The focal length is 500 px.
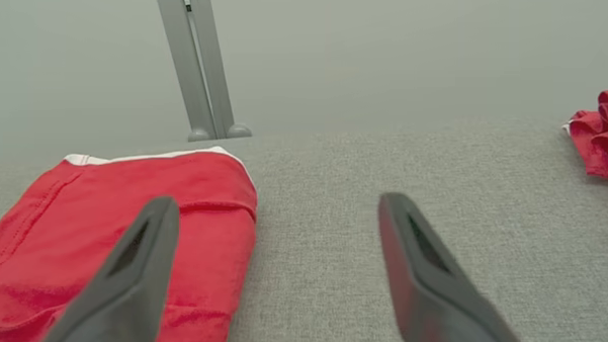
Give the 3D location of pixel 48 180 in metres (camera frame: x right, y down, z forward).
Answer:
(-0.162, 0.006, 0.300)

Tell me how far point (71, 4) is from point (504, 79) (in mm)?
645

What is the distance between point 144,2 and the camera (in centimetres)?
70.8

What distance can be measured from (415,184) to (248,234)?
13.2cm

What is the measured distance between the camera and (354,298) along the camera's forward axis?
0.262m

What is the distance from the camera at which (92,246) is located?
0.252 metres

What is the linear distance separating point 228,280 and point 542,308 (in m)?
0.152

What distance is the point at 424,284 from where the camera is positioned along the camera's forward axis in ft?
0.279

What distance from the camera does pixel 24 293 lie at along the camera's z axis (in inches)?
8.83

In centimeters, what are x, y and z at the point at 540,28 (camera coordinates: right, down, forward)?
(32.2, -19.5, 71.2)

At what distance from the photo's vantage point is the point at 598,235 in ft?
0.948

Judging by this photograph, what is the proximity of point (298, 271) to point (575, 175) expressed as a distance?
199 millimetres

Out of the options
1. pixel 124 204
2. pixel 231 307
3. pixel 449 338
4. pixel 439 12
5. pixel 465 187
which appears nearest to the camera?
pixel 449 338

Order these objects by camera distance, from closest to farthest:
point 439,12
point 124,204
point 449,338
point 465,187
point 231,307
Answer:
point 449,338
point 231,307
point 124,204
point 465,187
point 439,12

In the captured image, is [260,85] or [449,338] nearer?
[449,338]

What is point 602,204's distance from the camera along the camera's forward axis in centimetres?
31.3

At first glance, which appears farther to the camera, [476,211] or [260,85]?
[260,85]

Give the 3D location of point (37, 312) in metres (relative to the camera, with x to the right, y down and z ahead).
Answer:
(-0.125, 0.067, 0.223)

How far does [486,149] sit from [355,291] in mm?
184

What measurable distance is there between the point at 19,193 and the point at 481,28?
2.019 ft

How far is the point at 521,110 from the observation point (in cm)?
77.0

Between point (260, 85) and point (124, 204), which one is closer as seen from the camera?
point (124, 204)

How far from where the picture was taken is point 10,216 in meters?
0.274
